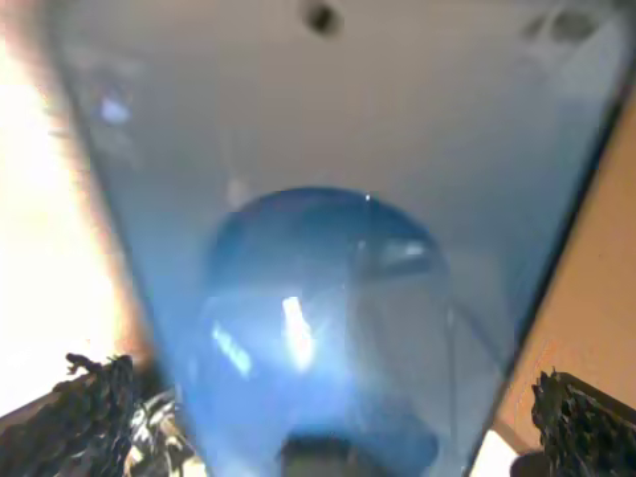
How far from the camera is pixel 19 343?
270 mm

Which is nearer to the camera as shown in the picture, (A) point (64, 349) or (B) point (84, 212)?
(B) point (84, 212)

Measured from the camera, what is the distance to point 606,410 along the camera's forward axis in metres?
0.074

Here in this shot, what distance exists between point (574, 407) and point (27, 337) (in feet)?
0.975

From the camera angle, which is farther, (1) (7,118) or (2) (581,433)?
(1) (7,118)

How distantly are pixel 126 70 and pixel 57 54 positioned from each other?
3.0cm

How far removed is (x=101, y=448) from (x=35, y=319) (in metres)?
0.211

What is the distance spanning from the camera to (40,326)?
27.4 cm

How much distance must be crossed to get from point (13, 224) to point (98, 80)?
0.079 metres

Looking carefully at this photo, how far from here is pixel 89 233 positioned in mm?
248

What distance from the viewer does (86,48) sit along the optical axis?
0.567 ft

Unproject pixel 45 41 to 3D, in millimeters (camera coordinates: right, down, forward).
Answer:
(-97, -71, 160)

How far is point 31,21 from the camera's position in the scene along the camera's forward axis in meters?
0.152

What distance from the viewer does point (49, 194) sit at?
20.8 cm

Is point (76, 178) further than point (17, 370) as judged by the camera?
No

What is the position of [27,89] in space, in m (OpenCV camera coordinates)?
(-0.108, -0.056, 0.167)

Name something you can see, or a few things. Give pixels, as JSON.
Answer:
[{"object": "phone", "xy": [317, 252]}]

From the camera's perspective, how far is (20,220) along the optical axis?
207 millimetres
